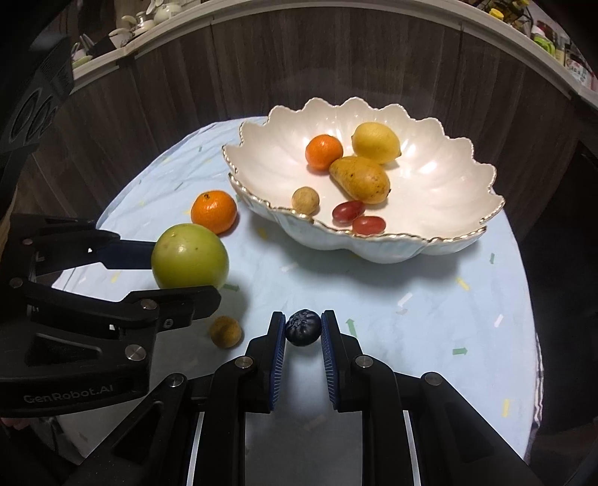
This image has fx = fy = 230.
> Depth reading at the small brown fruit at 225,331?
14.3 cm
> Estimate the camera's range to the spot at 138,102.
53.5 cm
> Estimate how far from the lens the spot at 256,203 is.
16.0 cm
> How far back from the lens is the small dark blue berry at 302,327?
11.4 cm
